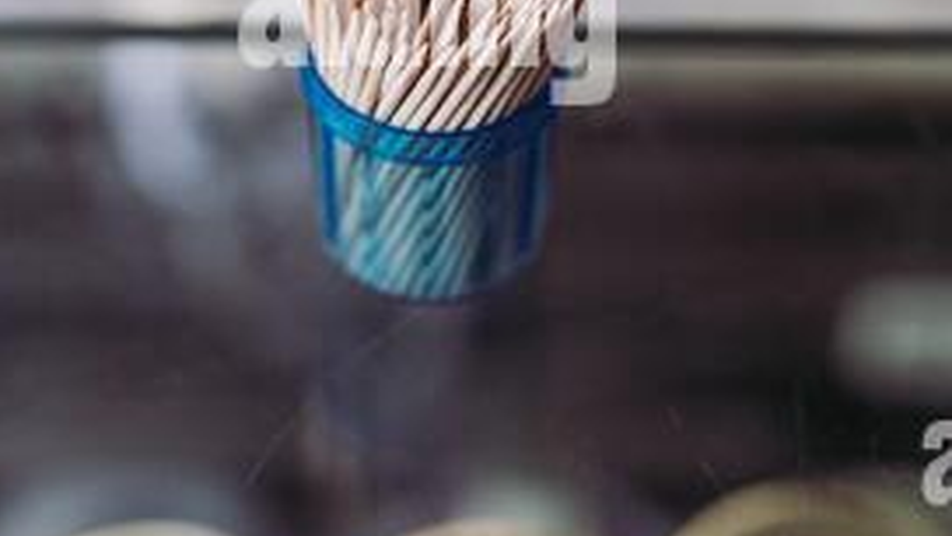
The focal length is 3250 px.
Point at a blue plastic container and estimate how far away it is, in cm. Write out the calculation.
Pixel: (428, 197)
Endpoints: (320, 180), (544, 215)
Size in pixels = sqrt((544 - 320)**2 + (215 - 180)**2) = 227 px
Physical size ~ 3.4 cm
Depth = focal length * physical size / size in pixels = 3250 * 3.4 / 227 = 48.7 cm
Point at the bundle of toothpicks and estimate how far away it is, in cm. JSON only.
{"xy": [435, 50], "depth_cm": 45.6}
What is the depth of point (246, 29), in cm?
56.2
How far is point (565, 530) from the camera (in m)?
0.482
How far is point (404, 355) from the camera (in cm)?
50.7
